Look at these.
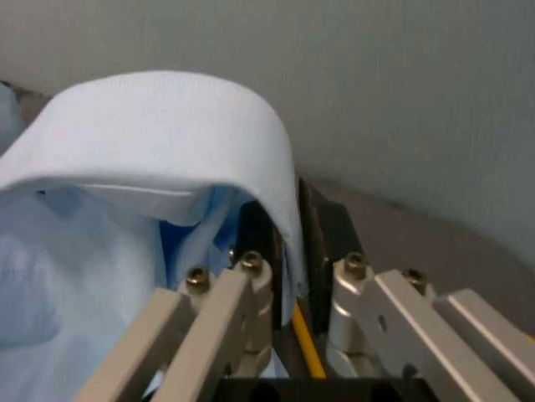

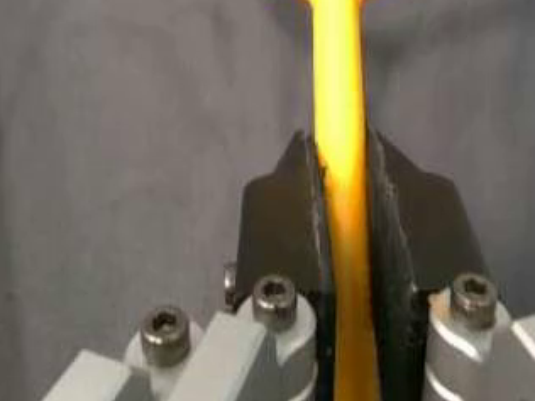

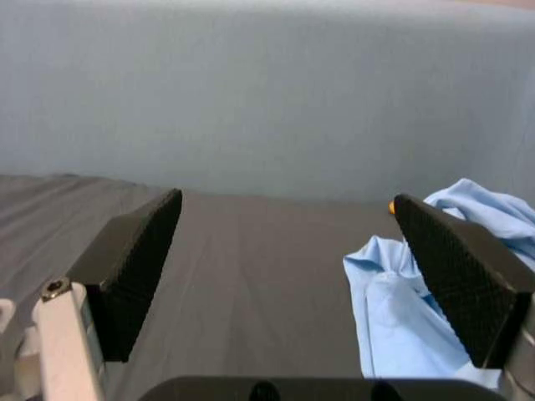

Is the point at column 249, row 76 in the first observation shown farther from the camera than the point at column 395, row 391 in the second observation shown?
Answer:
Yes.
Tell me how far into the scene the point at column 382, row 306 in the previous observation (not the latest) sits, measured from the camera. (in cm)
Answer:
10.9 cm.
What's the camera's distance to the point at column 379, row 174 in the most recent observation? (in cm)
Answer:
67.5 cm.
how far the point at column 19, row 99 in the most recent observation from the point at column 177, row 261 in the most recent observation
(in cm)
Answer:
53.4 cm.
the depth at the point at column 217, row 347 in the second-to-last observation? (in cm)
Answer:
7.7 cm.
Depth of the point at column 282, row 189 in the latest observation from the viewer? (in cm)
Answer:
69.4 cm.
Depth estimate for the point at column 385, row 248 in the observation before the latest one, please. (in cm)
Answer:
11.0 cm.
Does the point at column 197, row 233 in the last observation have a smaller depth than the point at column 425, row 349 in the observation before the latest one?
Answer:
No.
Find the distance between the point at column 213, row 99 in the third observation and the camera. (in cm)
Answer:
62.0 cm.
